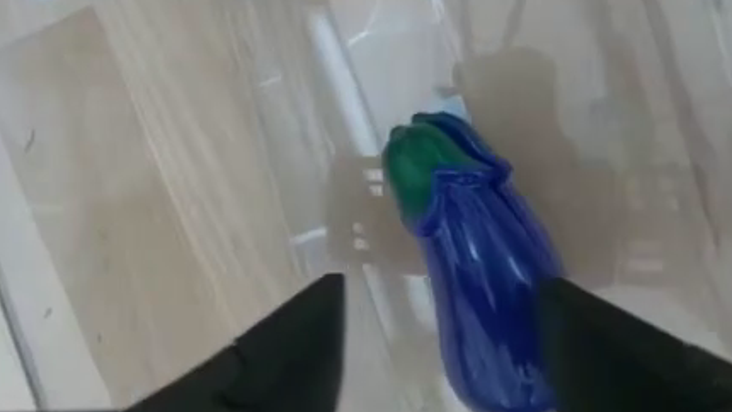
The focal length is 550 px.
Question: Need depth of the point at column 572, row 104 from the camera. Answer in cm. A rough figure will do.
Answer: 14

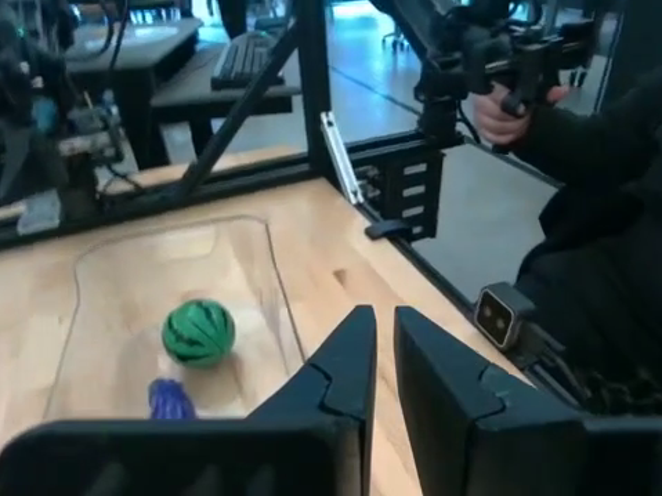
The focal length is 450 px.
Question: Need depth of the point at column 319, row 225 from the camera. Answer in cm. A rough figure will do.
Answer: 63

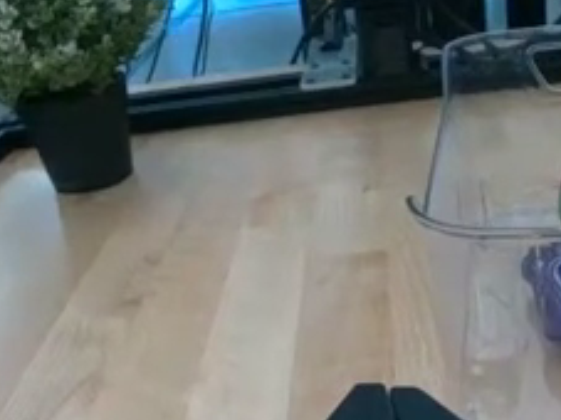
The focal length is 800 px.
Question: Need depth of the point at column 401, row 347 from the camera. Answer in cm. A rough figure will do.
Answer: 38

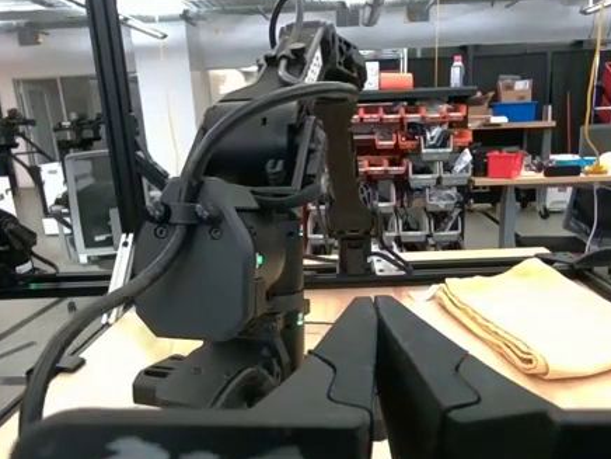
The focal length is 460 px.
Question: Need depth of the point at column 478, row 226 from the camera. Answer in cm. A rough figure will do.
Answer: 267

